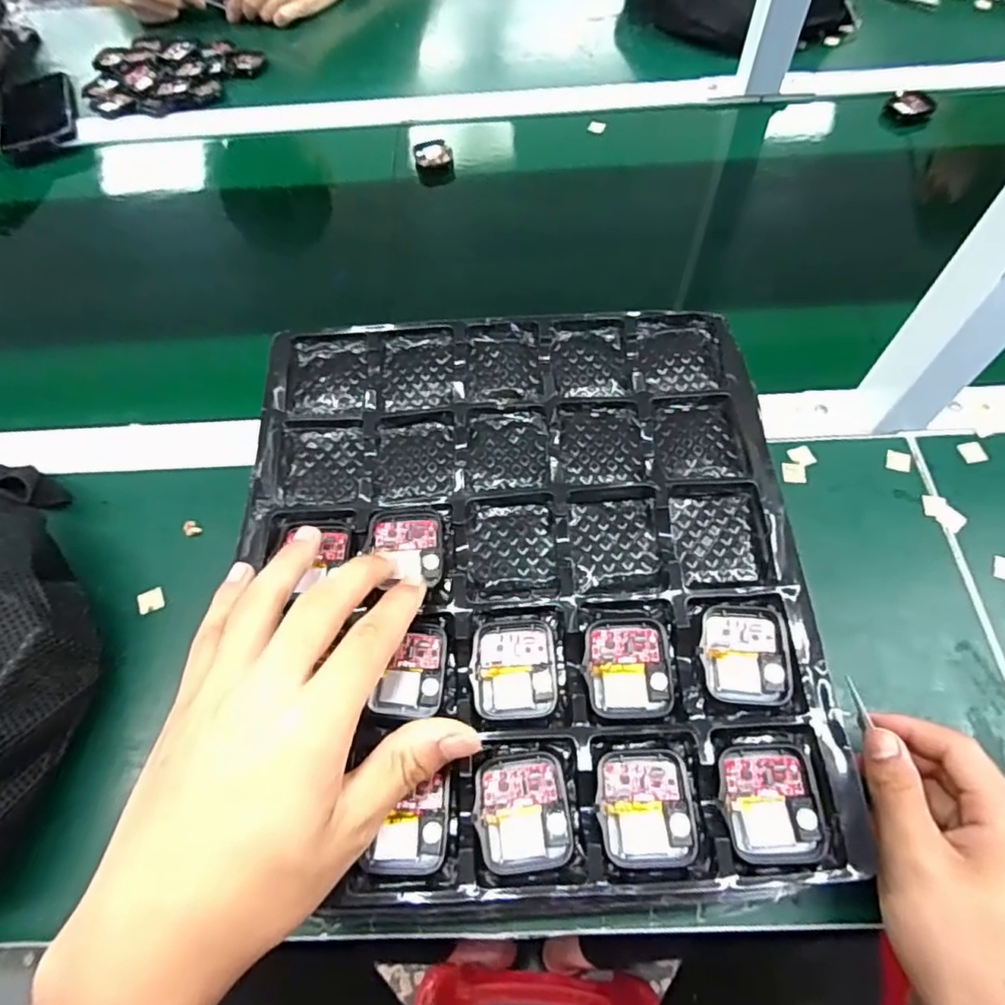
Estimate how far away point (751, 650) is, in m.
0.264
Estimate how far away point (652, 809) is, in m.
0.242
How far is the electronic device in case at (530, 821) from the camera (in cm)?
24.7
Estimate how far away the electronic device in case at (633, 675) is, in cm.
26.9
